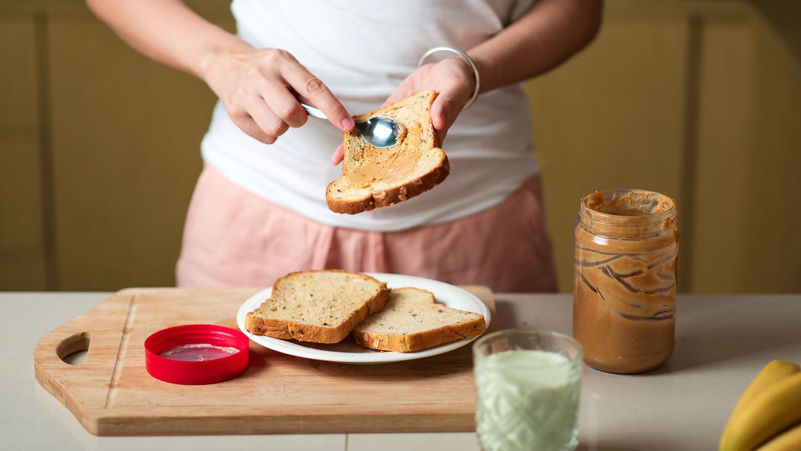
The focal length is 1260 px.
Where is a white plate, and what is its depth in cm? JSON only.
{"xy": [364, 352], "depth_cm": 101.4}
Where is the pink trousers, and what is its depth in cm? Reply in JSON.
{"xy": [304, 243], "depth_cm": 125.3}
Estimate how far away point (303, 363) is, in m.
1.025
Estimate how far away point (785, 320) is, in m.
1.138
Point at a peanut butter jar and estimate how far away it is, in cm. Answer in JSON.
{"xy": [626, 279], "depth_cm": 98.1}
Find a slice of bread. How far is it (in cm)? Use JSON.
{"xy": [317, 305], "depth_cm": 107.0}
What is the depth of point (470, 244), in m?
1.269
